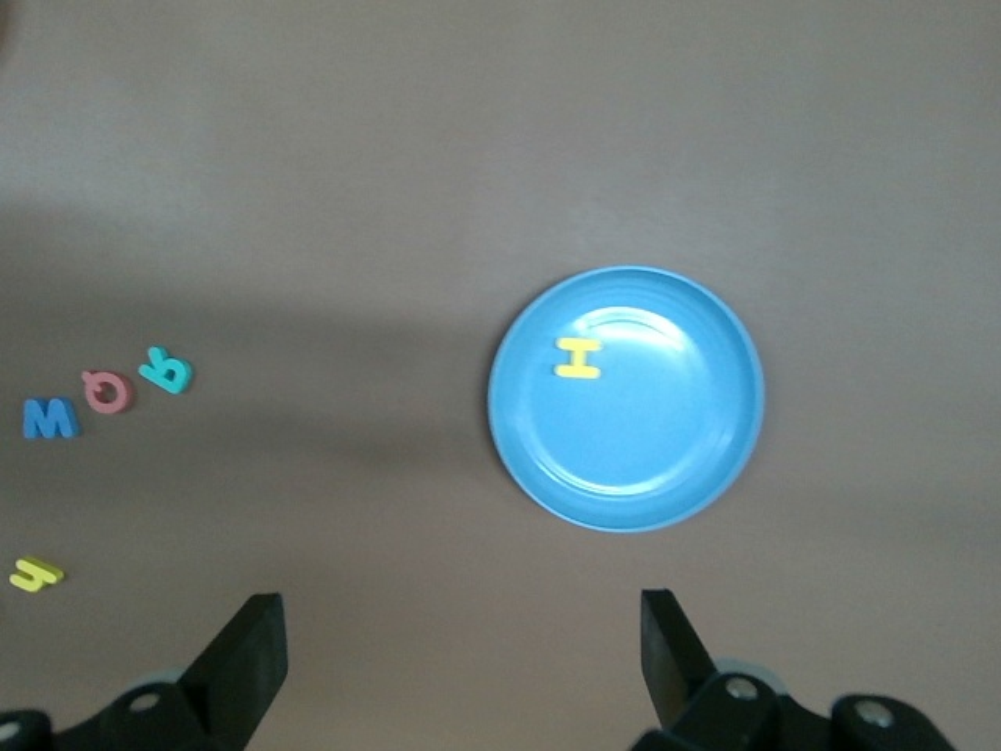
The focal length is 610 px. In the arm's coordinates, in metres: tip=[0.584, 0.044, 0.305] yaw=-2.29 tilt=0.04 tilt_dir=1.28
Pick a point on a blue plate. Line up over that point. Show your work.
Blue plate: at (627, 399)
Spot straight below the gripper: (500, 407)
Gap right in the image ≈ 0.096 m
Gap up in the image ≈ 0.003 m
Image right, in the arm's axes = (cos(yaw), sin(yaw)) = (cos(-2.29), sin(-2.29)) = (-0.659, -0.752)
Image up, in the arm's axes = (-sin(yaw), cos(yaw)) = (0.752, -0.659)
Move = gap right × image right + gap up × image up = 0.096 × (-0.659, -0.752) + 0.003 × (0.752, -0.659) = (-0.061, -0.074) m
New position = tip + move = (0.584, 0.044) + (-0.061, -0.074) = (0.523, -0.030) m
Distance to move = √((-0.061)² + (-0.074)²) = 0.096 m
Lined up before moving (within 0.02 m)? 0.096 ≥ 0.02, so no
